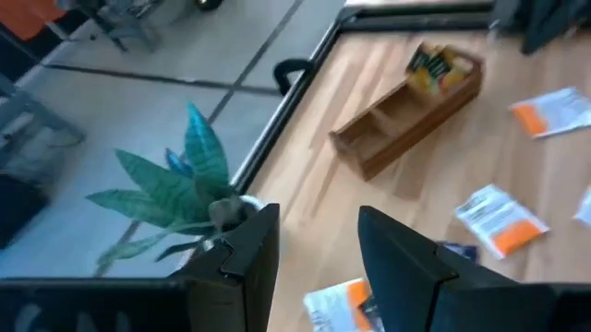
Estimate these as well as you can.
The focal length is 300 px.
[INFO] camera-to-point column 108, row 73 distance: 11.0 feet
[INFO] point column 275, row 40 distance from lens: 8.4 feet
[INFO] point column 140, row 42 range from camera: 11.5 feet
